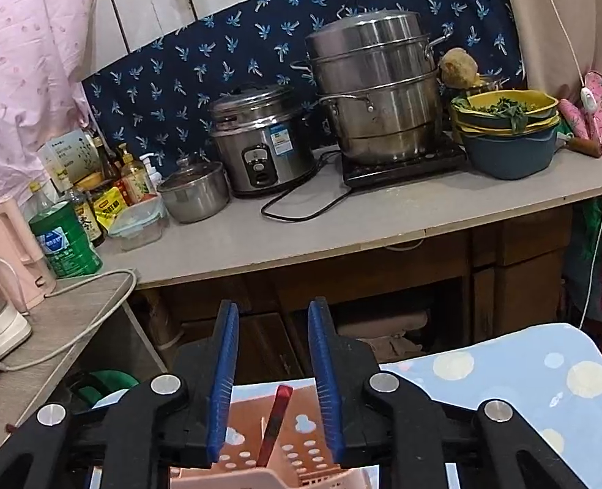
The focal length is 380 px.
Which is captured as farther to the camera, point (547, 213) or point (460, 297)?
point (460, 297)

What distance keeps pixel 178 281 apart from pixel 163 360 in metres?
0.270

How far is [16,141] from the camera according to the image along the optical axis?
84.9 centimetres

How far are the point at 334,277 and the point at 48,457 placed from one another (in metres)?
0.743

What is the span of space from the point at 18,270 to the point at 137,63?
2.589 ft

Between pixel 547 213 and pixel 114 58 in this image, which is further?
pixel 114 58

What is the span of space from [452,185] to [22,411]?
86.3 cm

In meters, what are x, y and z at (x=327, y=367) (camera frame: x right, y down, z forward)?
(0.007, 0.029, 0.087)

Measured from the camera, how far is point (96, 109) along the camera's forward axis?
1.157 meters

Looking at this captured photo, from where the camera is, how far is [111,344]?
770mm

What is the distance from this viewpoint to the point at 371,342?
3.709ft

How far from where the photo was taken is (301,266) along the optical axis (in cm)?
77.4

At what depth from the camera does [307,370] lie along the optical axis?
0.975 m

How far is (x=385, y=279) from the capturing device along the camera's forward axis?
791 mm

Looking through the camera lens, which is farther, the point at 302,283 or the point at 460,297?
the point at 460,297

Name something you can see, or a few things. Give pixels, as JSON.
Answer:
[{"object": "red utensil", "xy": [274, 425]}]

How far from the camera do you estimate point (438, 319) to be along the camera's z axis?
1.127 meters

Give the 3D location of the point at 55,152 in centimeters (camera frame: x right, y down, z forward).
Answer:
(-77.8, -28.5, 100.0)
